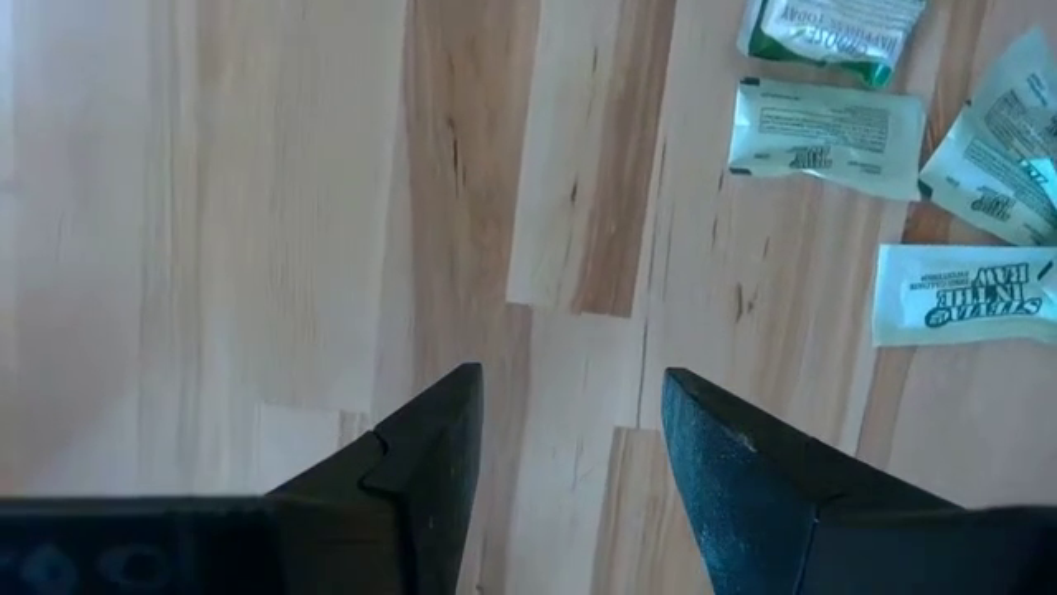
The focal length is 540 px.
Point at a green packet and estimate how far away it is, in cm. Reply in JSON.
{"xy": [846, 33], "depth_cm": 17.1}
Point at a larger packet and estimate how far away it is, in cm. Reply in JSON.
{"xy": [988, 172], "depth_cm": 17.6}
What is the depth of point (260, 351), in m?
0.196
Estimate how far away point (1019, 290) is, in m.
0.179
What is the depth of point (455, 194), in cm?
18.6
